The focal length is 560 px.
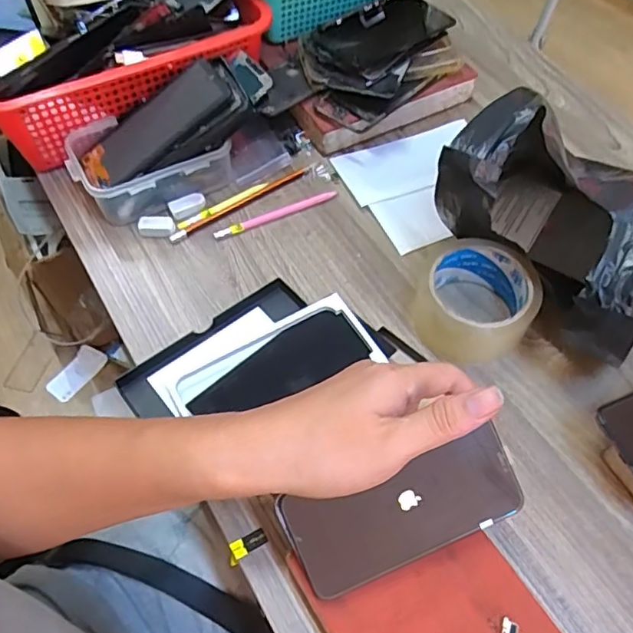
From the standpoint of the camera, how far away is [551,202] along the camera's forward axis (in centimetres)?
53.9

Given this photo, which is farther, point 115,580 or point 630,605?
point 115,580

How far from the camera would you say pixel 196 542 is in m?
0.538

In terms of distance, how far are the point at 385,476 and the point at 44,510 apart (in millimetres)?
205

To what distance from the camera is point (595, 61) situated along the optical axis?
2.023 m

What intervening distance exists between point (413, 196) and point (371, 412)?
319 mm

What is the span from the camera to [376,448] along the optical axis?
29.6cm

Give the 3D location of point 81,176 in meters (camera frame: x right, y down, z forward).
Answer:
(-0.211, -0.126, 0.525)

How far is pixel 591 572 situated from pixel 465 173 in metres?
0.290

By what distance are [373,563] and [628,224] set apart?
281mm

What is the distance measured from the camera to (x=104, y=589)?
1.630 feet

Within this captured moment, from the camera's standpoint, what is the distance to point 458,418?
0.299 metres

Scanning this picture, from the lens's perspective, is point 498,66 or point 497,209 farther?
point 498,66

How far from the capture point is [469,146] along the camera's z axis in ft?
1.316

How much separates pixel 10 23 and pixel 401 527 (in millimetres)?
639

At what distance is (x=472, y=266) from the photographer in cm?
49.4

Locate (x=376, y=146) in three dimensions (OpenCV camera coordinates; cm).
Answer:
(6.5, -18.2, 61.5)

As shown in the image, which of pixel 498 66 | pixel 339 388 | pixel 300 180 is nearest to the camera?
pixel 339 388

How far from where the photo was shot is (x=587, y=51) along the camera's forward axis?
204.2 cm

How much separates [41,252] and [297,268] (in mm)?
756

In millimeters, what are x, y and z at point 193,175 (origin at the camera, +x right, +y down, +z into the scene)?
(-120, -138, 566)

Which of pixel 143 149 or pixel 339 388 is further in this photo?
pixel 143 149

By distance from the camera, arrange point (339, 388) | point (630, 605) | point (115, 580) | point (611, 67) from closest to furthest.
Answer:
1. point (339, 388)
2. point (630, 605)
3. point (115, 580)
4. point (611, 67)
